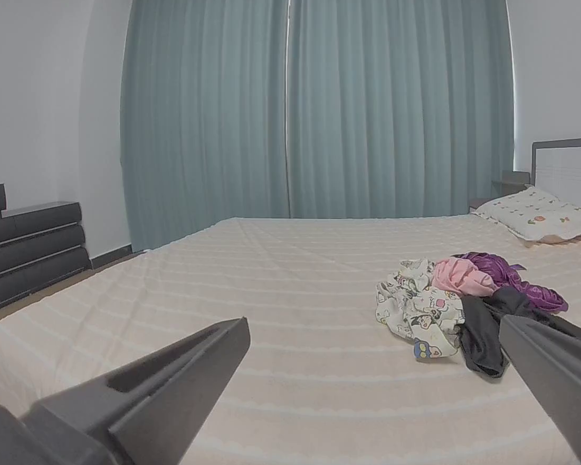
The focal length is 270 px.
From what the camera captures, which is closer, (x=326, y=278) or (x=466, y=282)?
(x=466, y=282)

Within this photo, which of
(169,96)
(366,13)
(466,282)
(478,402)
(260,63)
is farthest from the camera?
(169,96)

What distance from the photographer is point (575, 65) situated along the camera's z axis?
691 mm

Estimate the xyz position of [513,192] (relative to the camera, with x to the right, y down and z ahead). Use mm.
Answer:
(1454, -228, 1408)

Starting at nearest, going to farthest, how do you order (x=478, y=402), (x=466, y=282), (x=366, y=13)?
1. (x=478, y=402)
2. (x=466, y=282)
3. (x=366, y=13)

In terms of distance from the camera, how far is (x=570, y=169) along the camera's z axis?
0.865 meters

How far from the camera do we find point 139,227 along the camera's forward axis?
2.534 metres

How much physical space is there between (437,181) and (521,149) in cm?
65.9

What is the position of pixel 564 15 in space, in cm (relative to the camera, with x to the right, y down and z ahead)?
(133.6, -110.7, 64.7)

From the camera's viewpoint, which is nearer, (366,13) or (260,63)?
(366,13)

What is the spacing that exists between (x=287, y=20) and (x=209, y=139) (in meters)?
1.078

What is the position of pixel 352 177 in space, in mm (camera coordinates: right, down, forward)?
(426, -382, 1864)

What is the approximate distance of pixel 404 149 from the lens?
171.0 cm

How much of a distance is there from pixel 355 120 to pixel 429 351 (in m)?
1.673

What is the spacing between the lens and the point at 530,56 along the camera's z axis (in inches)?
41.55

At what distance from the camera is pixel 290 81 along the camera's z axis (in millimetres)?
1807

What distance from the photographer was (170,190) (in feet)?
7.624

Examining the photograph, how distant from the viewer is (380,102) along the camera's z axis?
167.2cm

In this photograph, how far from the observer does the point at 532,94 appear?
1119 mm

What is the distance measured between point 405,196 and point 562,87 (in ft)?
4.034

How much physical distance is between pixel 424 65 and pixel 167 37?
2149 mm

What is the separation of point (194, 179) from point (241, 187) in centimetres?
42.2
